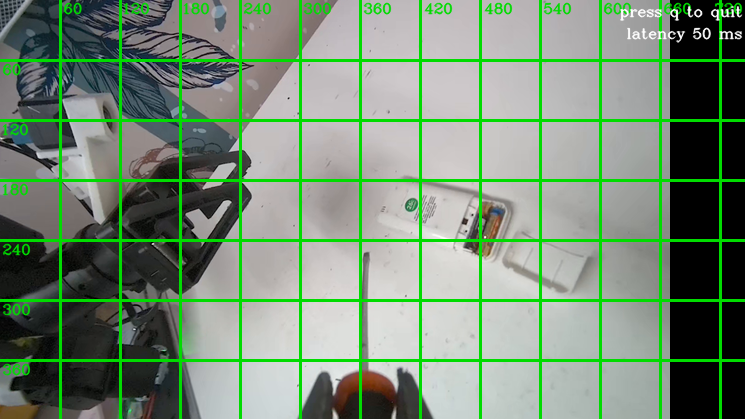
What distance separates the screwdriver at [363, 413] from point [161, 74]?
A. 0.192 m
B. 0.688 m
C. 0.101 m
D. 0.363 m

B. 0.688 m

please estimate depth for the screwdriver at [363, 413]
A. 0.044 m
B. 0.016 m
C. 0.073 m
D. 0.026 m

C. 0.073 m

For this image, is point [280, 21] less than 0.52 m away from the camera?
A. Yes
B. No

B. No

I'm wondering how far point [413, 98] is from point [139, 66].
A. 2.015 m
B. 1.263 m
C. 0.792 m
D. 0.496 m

D. 0.496 m

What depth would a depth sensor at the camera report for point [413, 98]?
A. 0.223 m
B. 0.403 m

B. 0.403 m

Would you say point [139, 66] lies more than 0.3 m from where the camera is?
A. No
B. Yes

B. Yes

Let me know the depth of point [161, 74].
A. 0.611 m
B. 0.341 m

A. 0.611 m

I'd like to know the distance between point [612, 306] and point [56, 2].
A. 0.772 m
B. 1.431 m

A. 0.772 m

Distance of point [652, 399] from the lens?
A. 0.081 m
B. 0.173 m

B. 0.173 m

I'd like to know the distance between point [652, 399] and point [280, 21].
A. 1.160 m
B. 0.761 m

B. 0.761 m

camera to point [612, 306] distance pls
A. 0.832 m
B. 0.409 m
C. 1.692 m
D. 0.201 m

D. 0.201 m

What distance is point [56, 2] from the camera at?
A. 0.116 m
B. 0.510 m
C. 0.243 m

B. 0.510 m

